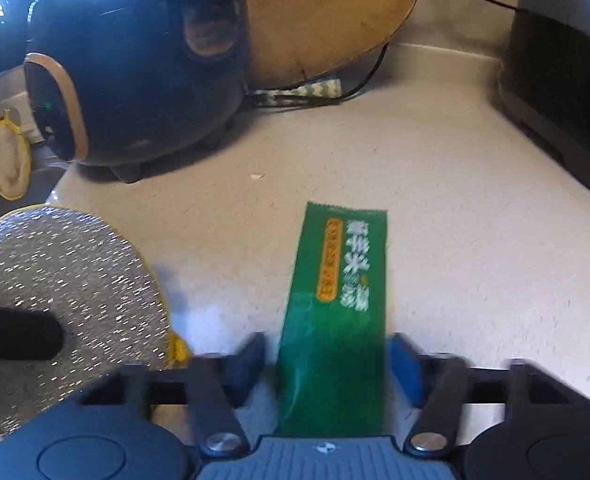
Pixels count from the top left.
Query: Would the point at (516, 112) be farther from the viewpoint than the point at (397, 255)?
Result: Yep
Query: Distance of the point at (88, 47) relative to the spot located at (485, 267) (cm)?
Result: ~31.9 cm
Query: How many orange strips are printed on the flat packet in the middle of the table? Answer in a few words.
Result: One orange strip
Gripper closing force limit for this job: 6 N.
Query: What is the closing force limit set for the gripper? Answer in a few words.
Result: 6 N
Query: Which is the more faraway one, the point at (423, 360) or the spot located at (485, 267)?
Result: The spot located at (485, 267)
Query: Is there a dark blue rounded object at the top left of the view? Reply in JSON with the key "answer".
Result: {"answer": "yes"}
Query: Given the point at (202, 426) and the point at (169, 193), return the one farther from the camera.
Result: The point at (169, 193)
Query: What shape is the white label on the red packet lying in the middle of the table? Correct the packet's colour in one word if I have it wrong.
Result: Green
